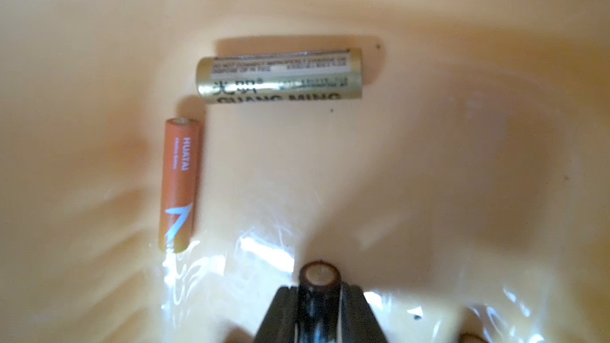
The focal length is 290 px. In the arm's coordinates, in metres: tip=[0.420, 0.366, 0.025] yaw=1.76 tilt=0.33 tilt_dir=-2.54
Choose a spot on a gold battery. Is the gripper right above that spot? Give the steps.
Gold battery: at (279, 79)
Spot straight below the gripper: (315, 302)
Error right in the image ≈ -0.009 m
Error up in the image ≈ 0.066 m
Image right, in the arm's axes = (cos(yaw), sin(yaw)) = (cos(1.76), sin(1.76)) = (-0.188, 0.982)
Image up, in the arm's axes = (-sin(yaw), cos(yaw)) = (-0.982, -0.188)
Move = error right × image right + error up × image up = -0.009 × (-0.188, 0.982) + 0.066 × (-0.982, -0.188) = (-0.063, -0.021) m
Goal = tip + move = (0.420, 0.366) + (-0.063, -0.021) = (0.357, 0.345) m
Length of the move = √((-0.063)² + (-0.021)²) = 0.066 m
Lined up (within 0.02 m)? 0.066 ≥ 0.02, so no
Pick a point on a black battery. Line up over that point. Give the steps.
Black battery: at (318, 309)
Spot straight below the gripper: (315, 302)
Error right in the image ≈ 0.003 m
Error up in the image ≈ 0.006 m, ignoring height (the point only appears below the landing spot because of the viewpoint)
Image right, in the arm's axes = (cos(yaw), sin(yaw)) = (cos(1.76), sin(1.76)) = (-0.188, 0.982)
Image up, in the arm's axes = (-sin(yaw), cos(yaw)) = (-0.982, -0.188)
Move = error right × image right + error up × image up = 0.003 × (-0.188, 0.982) + 0.006 × (-0.982, -0.188) = (-0.006, 0.002) m
Goal = tip + move = (0.420, 0.366) + (-0.006, 0.002) = (0.414, 0.368) m
Length of the move = √((-0.006)² + 0.002²) = 0.006 m
Lined up already (within 0.02 m)? 0.006 < 0.02, so yes
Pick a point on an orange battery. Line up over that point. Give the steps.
Orange battery: at (179, 184)
Spot straight below the gripper: (315, 302)
Error right in the image ≈ -0.044 m
Error up in the image ≈ 0.035 m
Image right, in the arm's axes = (cos(yaw), sin(yaw)) = (cos(1.76), sin(1.76)) = (-0.188, 0.982)
Image up, in the arm's axes = (-sin(yaw), cos(yaw)) = (-0.982, -0.188)
Move = error right × image right + error up × image up = -0.044 × (-0.188, 0.982) + 0.035 × (-0.982, -0.188) = (-0.026, -0.050) m
Goal = tip + move = (0.420, 0.366) + (-0.026, -0.050) = (0.394, 0.316) m
Length of the move = √((-0.026)² + (-0.050)²) = 0.056 m
Lined up already (within 0.02 m)? 0.056 ≥ 0.02, so no
